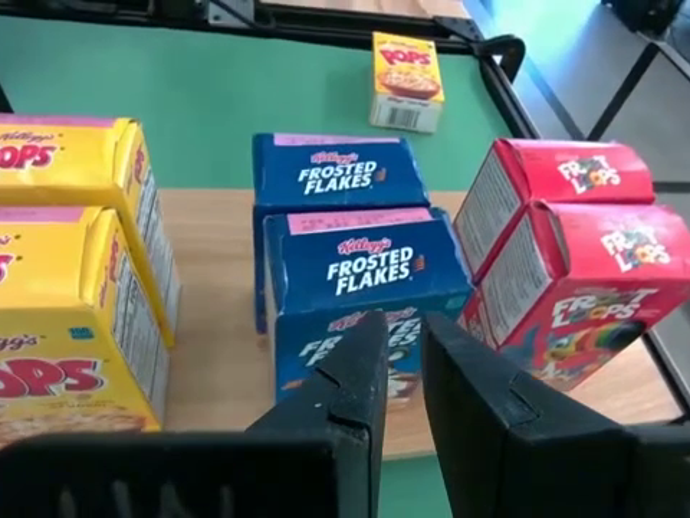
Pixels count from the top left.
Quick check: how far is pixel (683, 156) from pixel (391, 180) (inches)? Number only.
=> 92.7
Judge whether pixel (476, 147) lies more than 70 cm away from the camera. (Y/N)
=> N
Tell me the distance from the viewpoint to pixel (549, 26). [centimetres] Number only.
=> 253.1
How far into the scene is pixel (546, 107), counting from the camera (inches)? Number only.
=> 78.5
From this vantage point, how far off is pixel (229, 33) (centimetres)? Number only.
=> 52.8
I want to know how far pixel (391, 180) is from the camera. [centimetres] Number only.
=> 18.7
